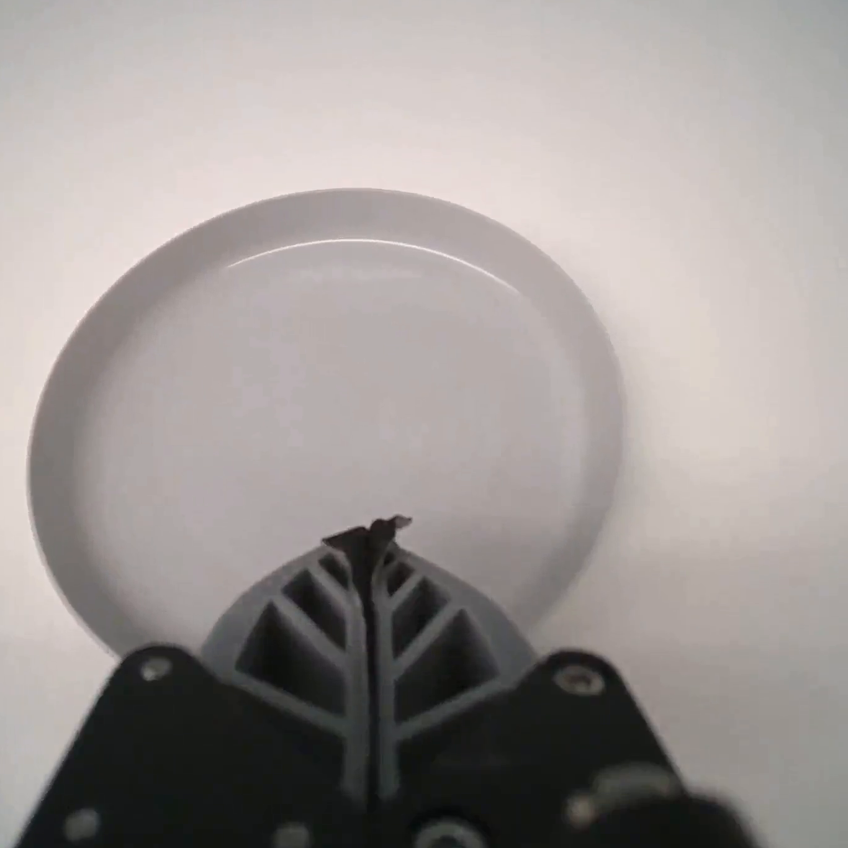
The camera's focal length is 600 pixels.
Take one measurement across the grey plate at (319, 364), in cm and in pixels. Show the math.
True span ≈ 18.8 cm
Edges: (33, 434), (620, 394)
Apparent span = √((620 − 33)² + (434 − 394)²) = 588 px
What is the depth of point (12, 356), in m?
0.234
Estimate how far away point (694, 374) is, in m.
0.199
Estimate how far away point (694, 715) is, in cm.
14.4
